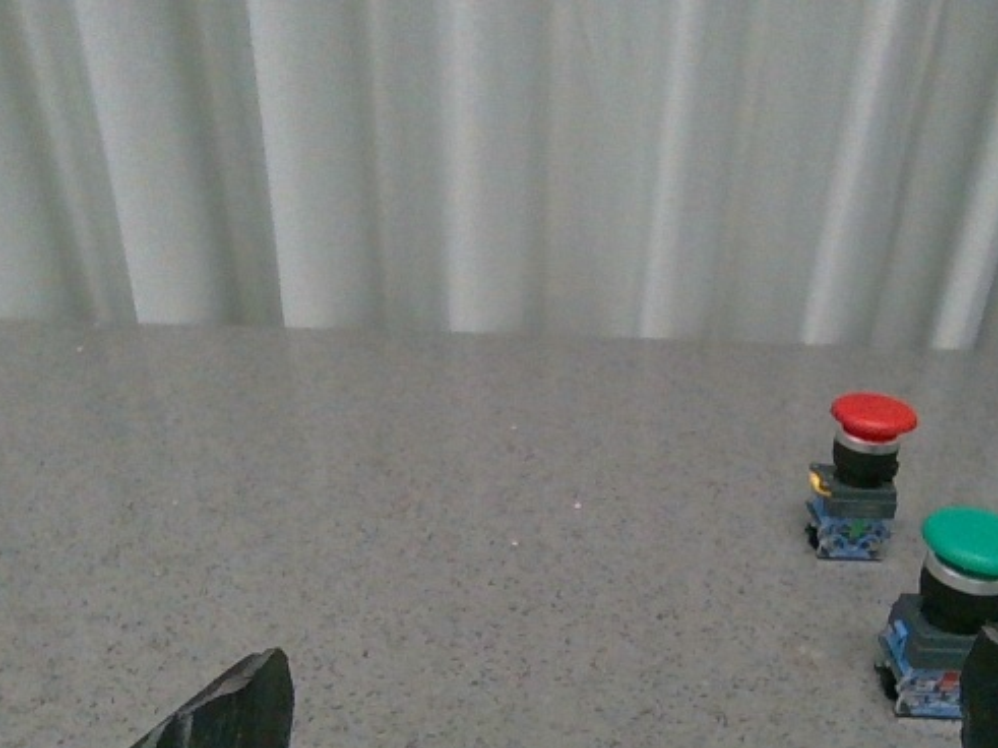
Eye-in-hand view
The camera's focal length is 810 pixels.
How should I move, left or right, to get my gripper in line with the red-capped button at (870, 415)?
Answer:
right
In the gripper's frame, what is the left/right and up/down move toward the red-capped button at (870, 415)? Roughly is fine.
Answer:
14 centimetres right, 8 centimetres down
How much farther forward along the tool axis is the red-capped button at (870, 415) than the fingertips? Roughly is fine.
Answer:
around 26 centimetres
